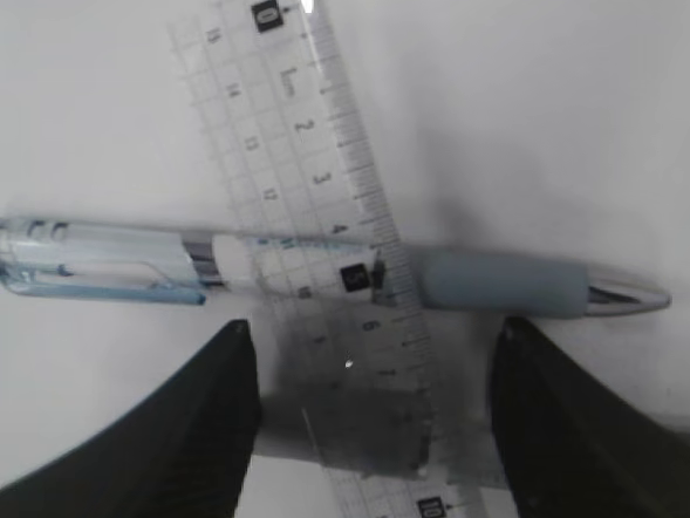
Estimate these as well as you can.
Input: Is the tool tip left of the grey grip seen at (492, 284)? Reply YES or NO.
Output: YES
